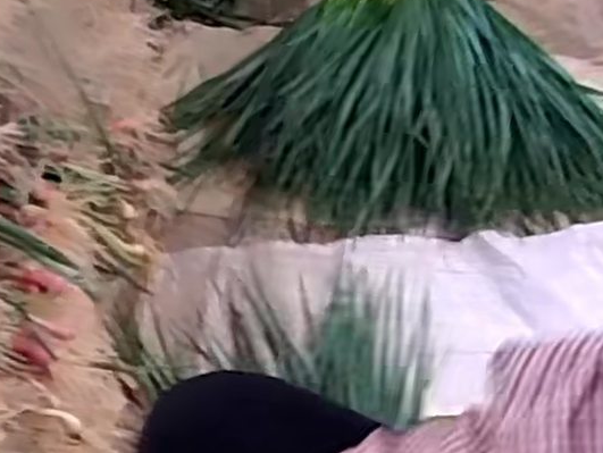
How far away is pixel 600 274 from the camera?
1.28 m

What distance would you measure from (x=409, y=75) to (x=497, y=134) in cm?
16.4

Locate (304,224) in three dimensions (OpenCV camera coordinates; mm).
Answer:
(4, -2, 1287)

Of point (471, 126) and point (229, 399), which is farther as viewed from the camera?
point (471, 126)

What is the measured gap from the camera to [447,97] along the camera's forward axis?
1.36 meters

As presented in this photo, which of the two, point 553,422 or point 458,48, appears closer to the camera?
point 553,422

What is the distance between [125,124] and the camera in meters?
0.89

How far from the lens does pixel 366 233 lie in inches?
50.59

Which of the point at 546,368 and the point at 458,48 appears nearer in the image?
the point at 546,368

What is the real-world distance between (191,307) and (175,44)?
2.089 feet

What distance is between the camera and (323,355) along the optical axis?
1.11 meters

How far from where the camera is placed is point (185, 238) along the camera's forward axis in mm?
1238

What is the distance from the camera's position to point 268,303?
3.795ft

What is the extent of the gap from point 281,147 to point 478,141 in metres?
0.29

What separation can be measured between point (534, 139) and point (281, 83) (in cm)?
39.6

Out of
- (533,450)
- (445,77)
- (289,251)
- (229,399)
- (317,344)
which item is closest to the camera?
(533,450)

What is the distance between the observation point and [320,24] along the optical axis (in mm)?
1504

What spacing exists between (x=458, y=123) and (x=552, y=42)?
1.721 feet

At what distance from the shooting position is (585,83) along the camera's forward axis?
5.323ft

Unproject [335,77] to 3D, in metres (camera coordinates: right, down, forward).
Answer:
(0.052, -0.230, 1.403)

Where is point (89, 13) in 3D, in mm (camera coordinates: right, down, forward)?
(-186, -186, 783)

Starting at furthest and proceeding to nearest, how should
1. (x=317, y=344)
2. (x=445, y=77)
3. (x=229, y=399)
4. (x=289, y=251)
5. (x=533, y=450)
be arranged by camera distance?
(x=445, y=77)
(x=289, y=251)
(x=317, y=344)
(x=229, y=399)
(x=533, y=450)

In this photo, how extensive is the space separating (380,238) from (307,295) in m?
0.15
